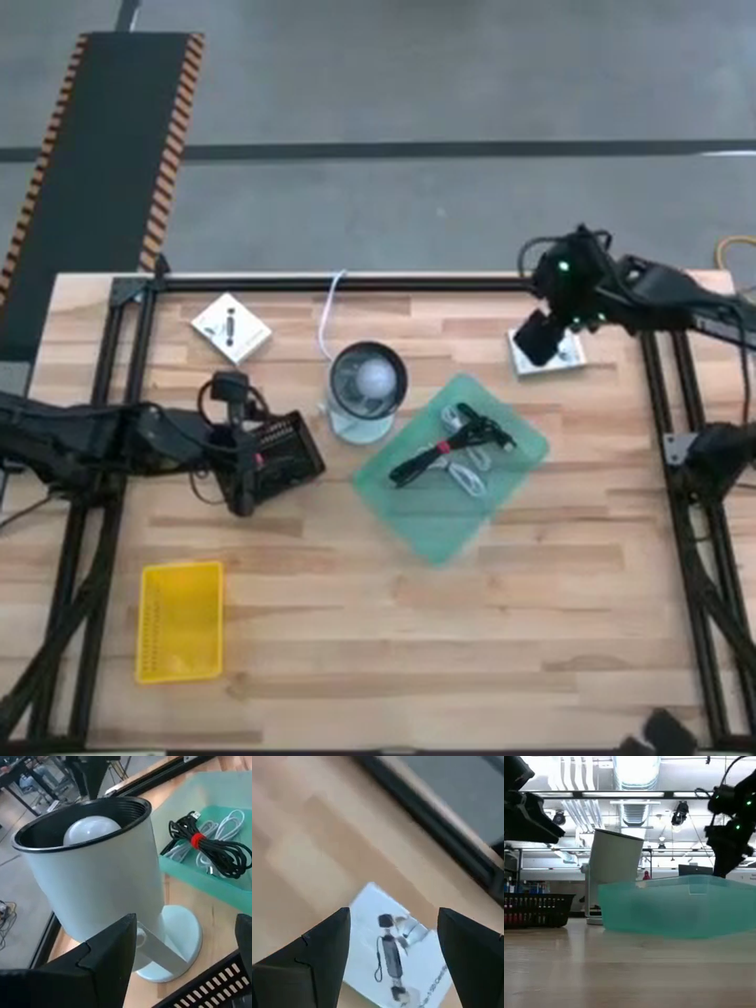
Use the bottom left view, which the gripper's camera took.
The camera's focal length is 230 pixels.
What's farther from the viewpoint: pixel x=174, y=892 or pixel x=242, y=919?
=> pixel x=174, y=892
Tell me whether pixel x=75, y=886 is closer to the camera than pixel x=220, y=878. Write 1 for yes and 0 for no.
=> 1
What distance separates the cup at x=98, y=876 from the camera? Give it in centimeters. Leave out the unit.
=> 15.5
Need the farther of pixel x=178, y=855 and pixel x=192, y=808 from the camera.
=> pixel x=192, y=808
